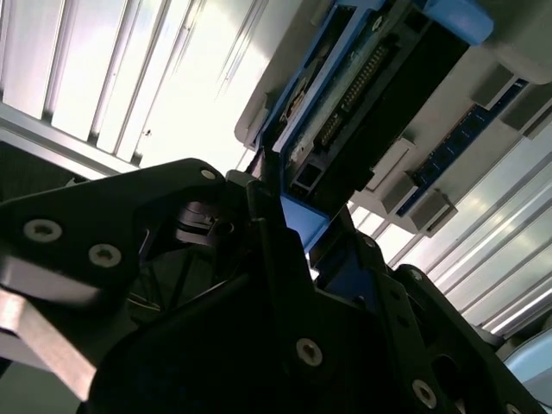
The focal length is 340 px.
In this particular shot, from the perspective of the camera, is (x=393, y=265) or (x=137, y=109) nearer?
(x=137, y=109)

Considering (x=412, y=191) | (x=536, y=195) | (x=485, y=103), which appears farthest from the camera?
(x=536, y=195)

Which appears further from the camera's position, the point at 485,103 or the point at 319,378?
the point at 485,103

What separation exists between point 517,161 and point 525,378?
0.278m

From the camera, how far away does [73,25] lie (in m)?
0.253

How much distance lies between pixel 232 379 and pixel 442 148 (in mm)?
274

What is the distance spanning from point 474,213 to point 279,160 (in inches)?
10.57

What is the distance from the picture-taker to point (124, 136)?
0.300 m

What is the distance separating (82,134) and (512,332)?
1.738 feet

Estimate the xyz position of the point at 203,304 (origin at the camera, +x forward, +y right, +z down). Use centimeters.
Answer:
(7.5, -1.6, 2.2)

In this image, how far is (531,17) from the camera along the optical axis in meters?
0.117

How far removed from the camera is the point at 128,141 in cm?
30.2

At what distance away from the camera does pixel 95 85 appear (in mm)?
277

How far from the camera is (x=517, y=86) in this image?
0.238 metres

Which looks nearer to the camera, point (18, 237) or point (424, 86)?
point (18, 237)

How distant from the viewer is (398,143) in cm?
27.8

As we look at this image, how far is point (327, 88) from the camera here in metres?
0.137

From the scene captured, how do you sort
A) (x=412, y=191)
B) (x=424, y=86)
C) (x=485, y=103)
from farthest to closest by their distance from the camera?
(x=412, y=191)
(x=485, y=103)
(x=424, y=86)

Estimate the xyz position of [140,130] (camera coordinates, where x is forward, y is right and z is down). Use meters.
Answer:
(0.297, -0.117, -0.064)

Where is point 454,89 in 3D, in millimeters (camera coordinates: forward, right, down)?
(263, 139, -89)

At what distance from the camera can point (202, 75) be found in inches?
10.64

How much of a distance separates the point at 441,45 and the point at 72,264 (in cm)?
11.1
